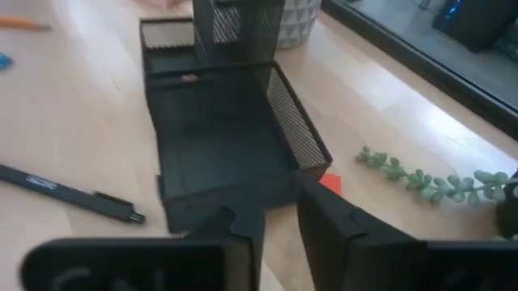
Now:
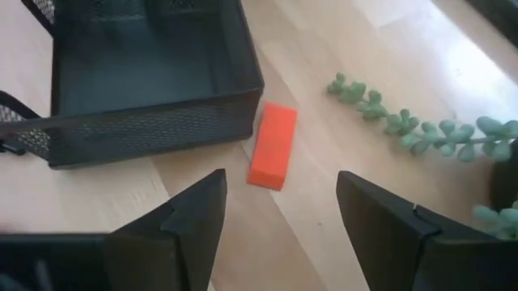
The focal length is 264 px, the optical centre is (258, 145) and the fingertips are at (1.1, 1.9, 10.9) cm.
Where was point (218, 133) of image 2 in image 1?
[291, 198]
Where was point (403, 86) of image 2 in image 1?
[411, 152]
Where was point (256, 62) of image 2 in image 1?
[324, 145]
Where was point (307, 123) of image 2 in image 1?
[348, 185]
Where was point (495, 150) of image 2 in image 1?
[494, 194]
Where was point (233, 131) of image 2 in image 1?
[298, 195]
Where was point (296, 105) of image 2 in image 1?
[338, 172]
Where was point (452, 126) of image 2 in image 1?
[457, 179]
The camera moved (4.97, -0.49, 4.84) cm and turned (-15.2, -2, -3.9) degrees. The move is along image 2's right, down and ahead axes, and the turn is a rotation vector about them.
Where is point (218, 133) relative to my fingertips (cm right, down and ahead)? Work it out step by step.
Same point in image 1: (291, 198)
Lens distortion: small
With the camera's turn undone = (291, 198) rotated by (15.2, 2, 3.9) degrees = (298, 130)
Disparity in x = 298 − 218 = 80 px
Pixels from centre = 298 − 258 = 40 px
Depth = (focal length × move right − pixels from centre × move ahead) / disparity = (264 × 4.97 − 40 × 4.84) / 80 = (1312.08 − 193.6) / 80 = 1118.48 / 80 = 14.0 cm
Right of the camera = (x − centre x) × depth / focal length = (218 − 258) × 14.0 / 264 = -2.1 cm
Down from the camera = (y − centre y) × depth / focal length = (133 − 145) × 14.0 / 264 = -0.6 cm
From the fingertips = (right, down, depth) − fingertips = (-2.1, -0.6, 14.0) − (1.1, 1.9, 10.9) = (-3.2, -2.5, 3.1) cm
Between the fingers? no
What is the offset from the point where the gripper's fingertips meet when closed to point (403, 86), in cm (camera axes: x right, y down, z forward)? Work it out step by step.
Same point in image 1: (411, 152)
Lens distortion: small
With the camera's turn undone = (411, 152) rotated by (15.2, 2, 3.9) degrees = (429, 92)
Disparity in x = 429 − 403 = 26 px
Pixels from centre = 429 − 258 = 171 px
Depth = (focal length × move right − pixels from centre × move ahead) / disparity = (264 × 4.97 − 171 × 4.84) / 26 = (1312.08 − 827.64) / 26 = 484.44 / 26 = 18.6 cm
Right of the camera = (x − centre x) × depth / focal length = (403 − 258) × 18.6 / 264 = 10.2 cm
Down from the camera = (y − centre y) × depth / focal length = (86 − 145) × 18.6 / 264 = -4.2 cm
From the fingertips = (right, down, depth) − fingertips = (10.2, -4.2, 18.6) − (1.1, 1.9, 10.9) = (9.1, -6.1, 7.7) cm
Between the fingers? no
